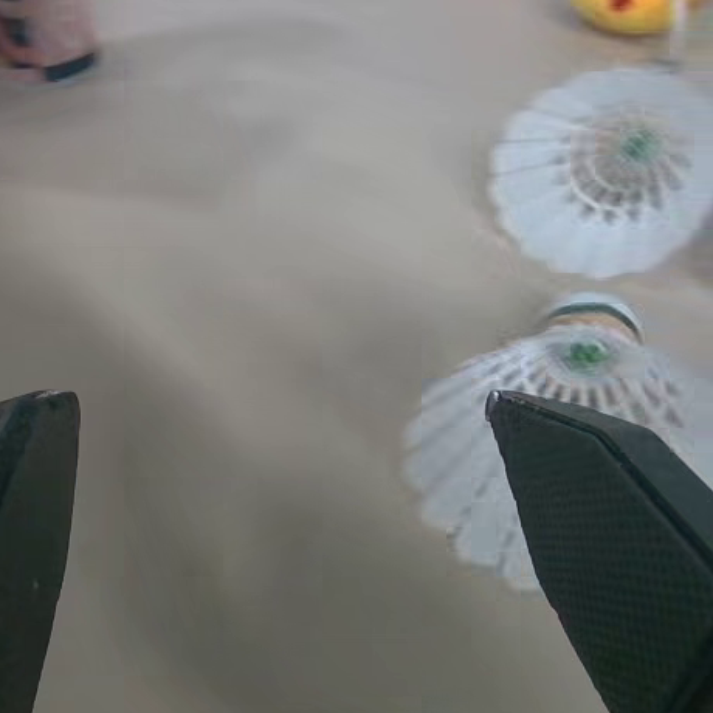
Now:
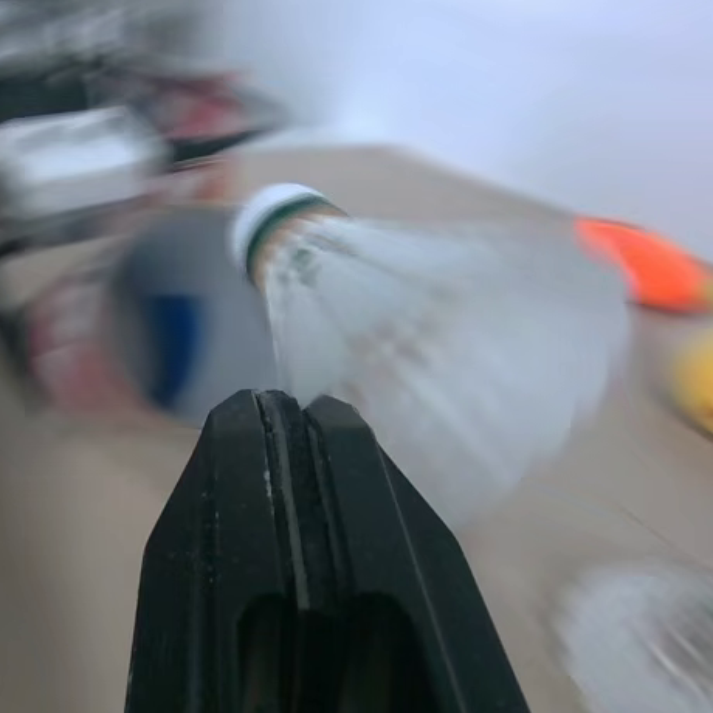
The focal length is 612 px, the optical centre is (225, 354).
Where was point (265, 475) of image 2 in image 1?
on the gripper
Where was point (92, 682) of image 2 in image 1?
[75, 344]
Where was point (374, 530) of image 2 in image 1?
on the gripper
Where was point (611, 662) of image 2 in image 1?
[553, 222]
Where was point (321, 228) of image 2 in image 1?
moved
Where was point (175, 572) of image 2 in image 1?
on the gripper
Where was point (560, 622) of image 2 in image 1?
[504, 206]
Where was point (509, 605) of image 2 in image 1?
[456, 206]
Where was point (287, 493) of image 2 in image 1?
on the gripper
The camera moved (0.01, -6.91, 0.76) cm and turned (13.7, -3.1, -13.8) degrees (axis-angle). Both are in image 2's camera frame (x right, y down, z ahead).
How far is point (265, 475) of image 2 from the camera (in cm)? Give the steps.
Same point in image 1: it moves with the camera, so can't triangulate
Depth ≈ 6.8 cm
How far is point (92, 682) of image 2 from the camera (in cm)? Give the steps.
Same point in image 1: (75, 344)
Lens distortion: small
With the camera's turn undone = (75, 344) rotated by (-13.7, 3.1, 13.8) degrees = (96, 458)
Disparity in y = 458 - 682 = -224 px
Pixels from centre = 458 - 354 = 104 px
Depth = (focal length × move down - pixels from centre × move ahead) / disparity = (612 × (-6.91) - 104 × 0.76) / (-224) = (-4228.92 - 79.04) / (-224) = -4307.96 / (-224) = 19.2 cm
